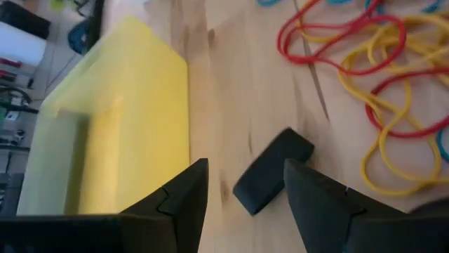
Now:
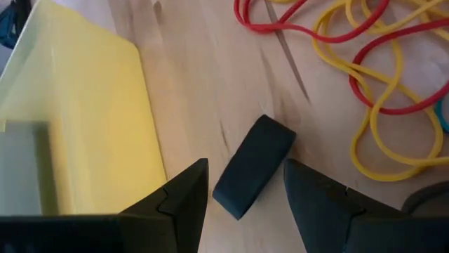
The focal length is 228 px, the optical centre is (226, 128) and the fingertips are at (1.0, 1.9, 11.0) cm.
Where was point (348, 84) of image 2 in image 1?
[364, 110]
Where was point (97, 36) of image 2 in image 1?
[160, 49]
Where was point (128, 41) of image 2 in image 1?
[181, 58]
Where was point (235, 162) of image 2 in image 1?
[255, 166]
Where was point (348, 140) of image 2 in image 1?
[359, 157]
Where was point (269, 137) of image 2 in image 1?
[289, 147]
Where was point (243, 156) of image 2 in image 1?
[264, 162]
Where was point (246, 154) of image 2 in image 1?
[267, 160]
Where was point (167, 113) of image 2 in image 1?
[202, 121]
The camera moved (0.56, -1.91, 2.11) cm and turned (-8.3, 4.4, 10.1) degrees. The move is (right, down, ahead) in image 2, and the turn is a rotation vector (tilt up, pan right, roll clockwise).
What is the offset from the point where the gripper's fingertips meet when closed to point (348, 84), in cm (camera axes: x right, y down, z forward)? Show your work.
Match in image 1: (364, 110)
Lens distortion: small
With the camera's turn undone = (364, 110) rotated by (8.3, -4.4, -10.1) degrees = (337, 55)
Disparity in y = 55 - 84 = -29 px
Pixels from centre = 55 - 128 = -73 px
Depth = (focal length * move down - pixels from centre * move ahead) / disparity = (228 * (-1.91) - (-73) * 2.11) / (-29) = (-435.48 - (-154.03)) / (-29) = -281.45 / (-29) = 9.7 cm
Right of the camera = (x - centre x) * depth / focal length = (348 - 226) * 9.7 / 228 = 5.2 cm
Down from the camera = (y - centre y) * depth / focal length = (84 - 128) * 9.7 / 228 = -1.9 cm
Offset = (right, down, depth) - fingertips = (5.2, -1.9, 9.7) - (1.0, 1.9, 11.0) = (4.2, -3.8, -1.3) cm
If I closed now, would that point be between the fingertips? no
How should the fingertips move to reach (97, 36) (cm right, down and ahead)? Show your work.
Match in image 1: (160, 49)
Lens distortion: small
With the camera's turn undone = (160, 49) rotated by (8.3, -4.4, -10.1) degrees = (119, 23)
Disparity in x = 119 - 97 = 22 px
Pixels from centre = 119 - 226 = -107 px
Depth = (focal length * move right - pixels from centre * move ahead) / disparity = (228 * 0.56 - (-107) * 2.11) / 22 = (127.68 - (-225.77)) / 22 = 353.45 / 22 = 16.1 cm
Right of the camera = (x - centre x) * depth / focal length = (97 - 226) * 16.1 / 228 = -9.1 cm
Down from the camera = (y - centre y) * depth / focal length = (36 - 128) * 16.1 / 228 = -6.5 cm
Offset = (right, down, depth) - fingertips = (-9.1, -6.5, 16.1) - (1.0, 1.9, 11.0) = (-10.1, -8.4, 5.1) cm
If I closed now, would that point be between the fingertips? no
